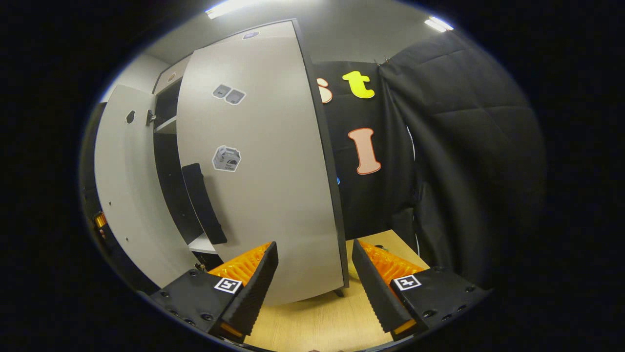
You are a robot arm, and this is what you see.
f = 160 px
> Could you tell me how far apart the point at column 243, row 200 and the point at column 334, row 258 really are?
245 millimeters
> Which has the larger depth value, the point at column 289, row 275 or the point at column 346, row 142?
the point at column 346, row 142
> What's the 3D distance the point at column 289, row 275 to the point at column 335, row 115?
871 millimeters
> Estimate the distance between the camera and the point at column 335, row 115.
824 millimeters
> From the point at column 346, row 142, how far is the point at column 316, row 183?
649 millimeters
> Would you say the point at column 334, row 258 sits under 500 millimeters away from the camera?
yes
> Estimate depth: the point at column 384, row 133.
915 millimeters
